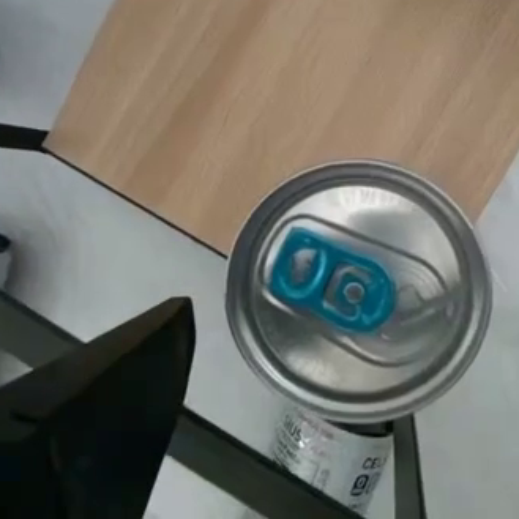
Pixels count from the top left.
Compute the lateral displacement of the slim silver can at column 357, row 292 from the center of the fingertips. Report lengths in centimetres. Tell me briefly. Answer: It's 0.4 cm to the left.
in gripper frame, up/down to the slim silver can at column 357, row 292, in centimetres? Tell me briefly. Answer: Just 0.8 cm up.
